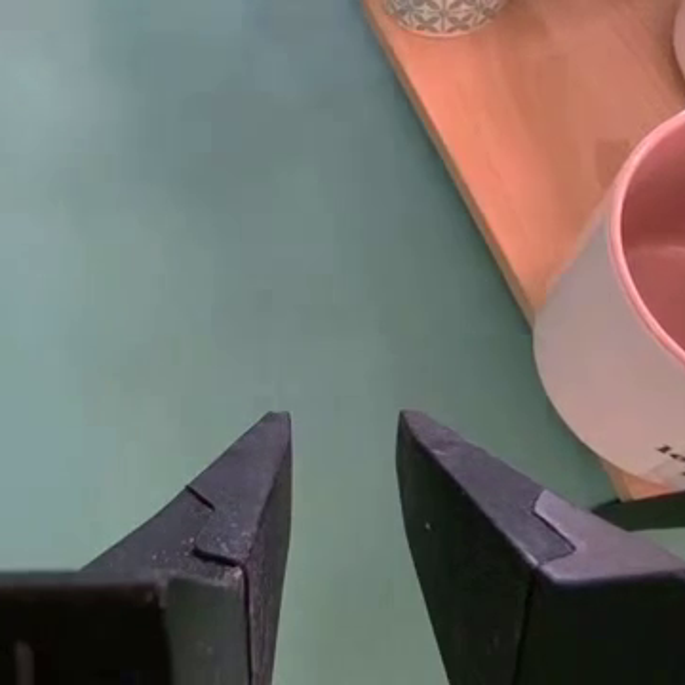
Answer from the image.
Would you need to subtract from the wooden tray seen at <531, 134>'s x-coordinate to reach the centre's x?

yes

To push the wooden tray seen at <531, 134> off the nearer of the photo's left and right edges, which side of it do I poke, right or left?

left

